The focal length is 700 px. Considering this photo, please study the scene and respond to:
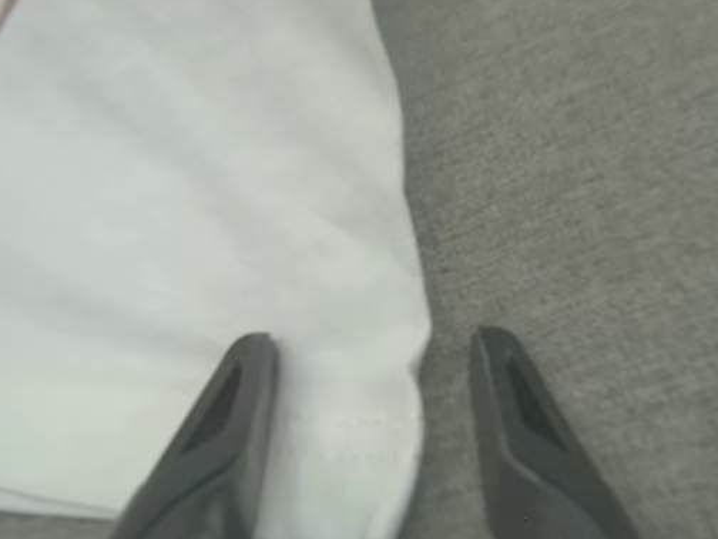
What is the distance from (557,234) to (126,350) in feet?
0.204

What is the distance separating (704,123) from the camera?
3.30 inches

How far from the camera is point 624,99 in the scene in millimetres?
89

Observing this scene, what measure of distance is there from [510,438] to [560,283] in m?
0.020

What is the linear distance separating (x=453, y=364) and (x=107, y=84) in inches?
2.79

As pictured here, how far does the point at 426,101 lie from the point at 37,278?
0.214 feet

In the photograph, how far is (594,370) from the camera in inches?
3.15

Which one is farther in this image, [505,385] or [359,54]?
[359,54]

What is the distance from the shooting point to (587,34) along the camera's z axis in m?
0.093

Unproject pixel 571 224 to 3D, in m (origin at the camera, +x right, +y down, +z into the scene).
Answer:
(0.026, -0.006, 0.086)

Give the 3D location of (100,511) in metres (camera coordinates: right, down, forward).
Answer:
(-0.034, 0.032, 0.095)

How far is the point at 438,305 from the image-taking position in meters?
0.091

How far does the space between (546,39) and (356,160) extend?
3.1 centimetres

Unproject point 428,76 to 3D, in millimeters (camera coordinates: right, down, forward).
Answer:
(10, -28, 102)

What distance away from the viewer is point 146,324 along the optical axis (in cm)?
10.3

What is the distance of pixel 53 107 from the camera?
11.8 centimetres

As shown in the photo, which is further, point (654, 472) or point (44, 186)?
point (44, 186)

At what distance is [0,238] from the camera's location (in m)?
0.113

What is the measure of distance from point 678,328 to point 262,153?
59 millimetres

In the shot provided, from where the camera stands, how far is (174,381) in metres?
0.099

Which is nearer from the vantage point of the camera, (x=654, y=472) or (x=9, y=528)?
(x=654, y=472)
